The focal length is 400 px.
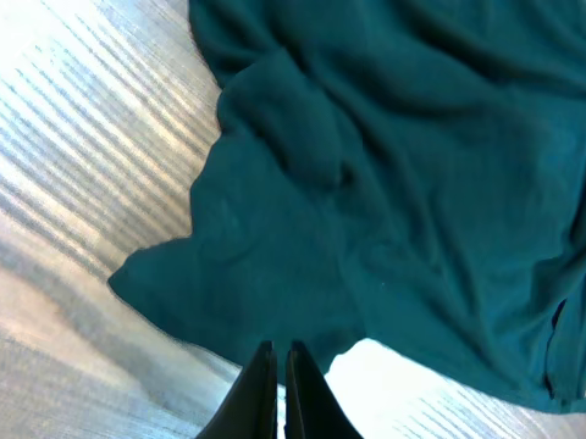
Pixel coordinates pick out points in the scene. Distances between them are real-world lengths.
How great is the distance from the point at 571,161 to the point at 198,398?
412 millimetres

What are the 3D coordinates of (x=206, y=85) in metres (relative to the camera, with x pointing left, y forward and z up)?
(0.048, 0.218, 0.074)

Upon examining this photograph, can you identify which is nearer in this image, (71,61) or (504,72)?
(71,61)

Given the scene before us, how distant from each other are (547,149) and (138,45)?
0.357 m

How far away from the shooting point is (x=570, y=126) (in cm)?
39.4

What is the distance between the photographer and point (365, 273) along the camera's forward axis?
0.934ft

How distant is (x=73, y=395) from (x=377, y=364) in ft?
0.683

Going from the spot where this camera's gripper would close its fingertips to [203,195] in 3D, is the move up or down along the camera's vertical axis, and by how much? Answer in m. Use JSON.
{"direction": "up", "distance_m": 0.047}

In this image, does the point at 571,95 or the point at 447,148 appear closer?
the point at 447,148

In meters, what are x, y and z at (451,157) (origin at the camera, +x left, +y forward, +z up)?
(-0.126, 0.318, 0.049)

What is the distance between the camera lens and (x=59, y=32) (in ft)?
0.596

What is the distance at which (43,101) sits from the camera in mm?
182

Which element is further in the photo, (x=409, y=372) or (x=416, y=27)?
(x=409, y=372)

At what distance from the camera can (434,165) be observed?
0.309 m

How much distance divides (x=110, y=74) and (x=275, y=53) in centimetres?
9.0

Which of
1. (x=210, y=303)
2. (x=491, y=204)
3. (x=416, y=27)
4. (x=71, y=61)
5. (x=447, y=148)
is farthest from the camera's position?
(x=491, y=204)

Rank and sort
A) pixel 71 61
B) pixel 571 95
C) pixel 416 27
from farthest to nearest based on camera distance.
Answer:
pixel 571 95, pixel 416 27, pixel 71 61

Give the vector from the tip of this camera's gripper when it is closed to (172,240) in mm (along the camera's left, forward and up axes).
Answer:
(64, 123, 22)

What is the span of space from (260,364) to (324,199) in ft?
0.622

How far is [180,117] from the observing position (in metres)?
0.213

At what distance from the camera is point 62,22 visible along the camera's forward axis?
182 mm

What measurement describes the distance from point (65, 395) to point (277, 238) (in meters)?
0.143

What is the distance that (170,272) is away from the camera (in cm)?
21.8

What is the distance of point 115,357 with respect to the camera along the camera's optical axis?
21.1 cm

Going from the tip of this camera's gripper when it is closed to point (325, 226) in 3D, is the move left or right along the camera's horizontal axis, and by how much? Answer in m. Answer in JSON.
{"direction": "right", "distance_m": 0.024}

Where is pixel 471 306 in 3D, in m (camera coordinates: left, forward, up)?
(-0.155, 0.345, -0.076)

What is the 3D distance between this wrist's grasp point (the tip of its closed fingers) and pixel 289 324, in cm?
17.0
